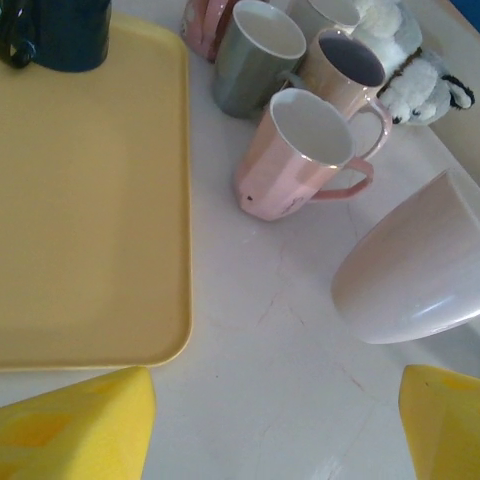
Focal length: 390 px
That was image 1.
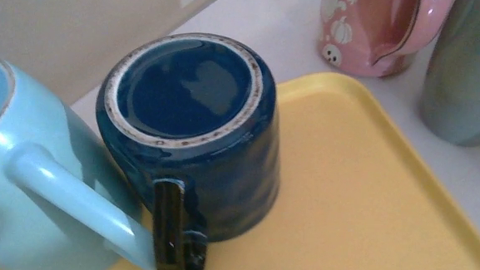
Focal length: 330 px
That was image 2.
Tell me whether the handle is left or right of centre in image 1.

left

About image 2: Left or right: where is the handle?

left

